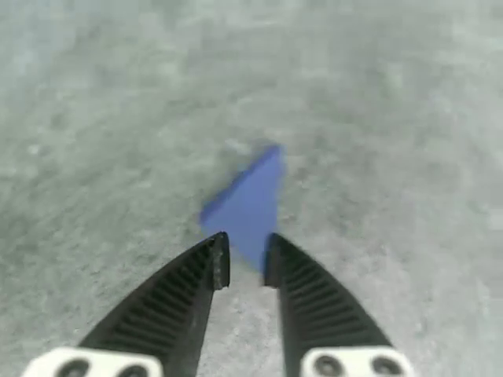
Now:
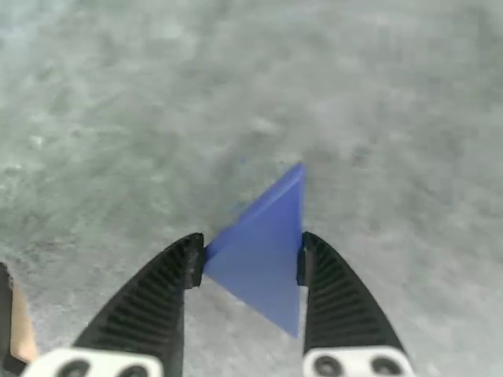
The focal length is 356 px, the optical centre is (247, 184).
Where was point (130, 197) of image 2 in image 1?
[116, 203]
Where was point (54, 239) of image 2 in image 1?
[37, 243]
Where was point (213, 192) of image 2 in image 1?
[189, 200]
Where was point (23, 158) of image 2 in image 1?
[18, 166]
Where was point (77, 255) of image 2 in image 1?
[57, 257]
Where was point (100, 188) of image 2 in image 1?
[90, 194]
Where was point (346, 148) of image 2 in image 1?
[295, 166]
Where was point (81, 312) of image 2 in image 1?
[52, 313]
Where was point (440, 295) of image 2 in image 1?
[354, 282]
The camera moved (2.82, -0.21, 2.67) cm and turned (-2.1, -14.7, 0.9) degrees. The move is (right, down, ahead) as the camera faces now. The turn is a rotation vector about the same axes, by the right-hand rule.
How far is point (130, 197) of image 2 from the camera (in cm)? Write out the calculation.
In image 1: (116, 203)
Lens distortion: small
Corrected for the turn = (116, 203) rotated by (2.1, 14.7, -0.9) degrees = (213, 190)
Disparity in x = 213 - 130 = 83 px
Pixels from centre = 213 - 247 = -34 px
Depth = (focal length * move right - pixels from centre * move ahead) / disparity = (356 * 2.82 - (-34) * 2.67) / 83 = (1003.92 - (-90.78)) / 83 = 1094.7 / 83 = 13.2 cm
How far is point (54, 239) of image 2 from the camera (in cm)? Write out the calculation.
In image 1: (37, 243)
Lens distortion: small
Corrected for the turn = (37, 243) rotated by (2.1, 14.7, -0.9) degrees = (147, 226)
Disparity in x = 147 - 54 = 93 px
Pixels from centre = 147 - 247 = -100 px
Depth = (focal length * move right - pixels from centre * move ahead) / disparity = (356 * 2.82 - (-100) * 2.67) / 93 = (1003.92 - (-267)) / 93 = 1270.92 / 93 = 13.7 cm
